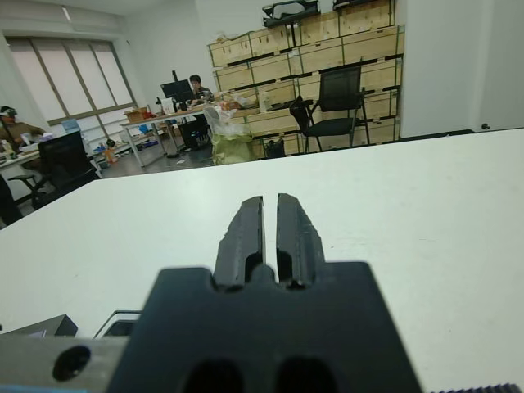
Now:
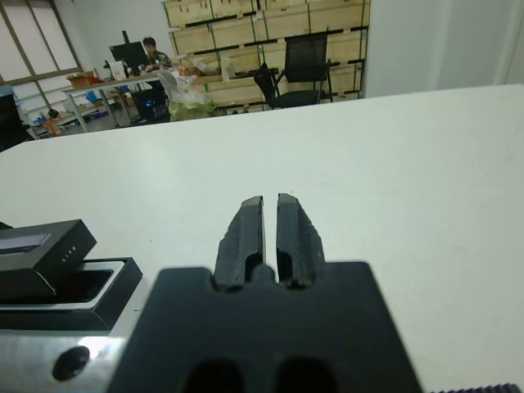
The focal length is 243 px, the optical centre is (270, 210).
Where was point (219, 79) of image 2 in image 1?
[257, 111]
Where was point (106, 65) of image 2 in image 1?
[157, 102]
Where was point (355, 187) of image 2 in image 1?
[390, 249]
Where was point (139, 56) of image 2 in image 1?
[186, 91]
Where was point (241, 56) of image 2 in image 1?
[277, 89]
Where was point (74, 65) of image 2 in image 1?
[130, 101]
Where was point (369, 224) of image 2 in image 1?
[403, 292]
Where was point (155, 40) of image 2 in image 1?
[200, 77]
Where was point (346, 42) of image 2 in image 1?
[381, 71]
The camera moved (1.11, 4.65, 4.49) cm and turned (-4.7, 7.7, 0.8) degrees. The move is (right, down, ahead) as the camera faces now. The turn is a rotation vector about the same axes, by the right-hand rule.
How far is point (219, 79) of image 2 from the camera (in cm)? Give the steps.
In image 1: (257, 111)
Lens distortion: small
Corrected for the turn = (257, 111) rotated by (4.7, -7.7, -0.8) degrees = (221, 85)
Parallax in y = 85 - 79 = 6 px, too small to triangulate
Depth by eye ≈ 261.3 cm
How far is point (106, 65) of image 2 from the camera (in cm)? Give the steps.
In image 1: (157, 102)
Lens distortion: small
Corrected for the turn = (157, 102) rotated by (4.7, -7.7, -0.8) degrees = (106, 69)
Parallax in y = 69 - 65 = 4 px, too small to triangulate
Depth by eye ≈ 324.6 cm
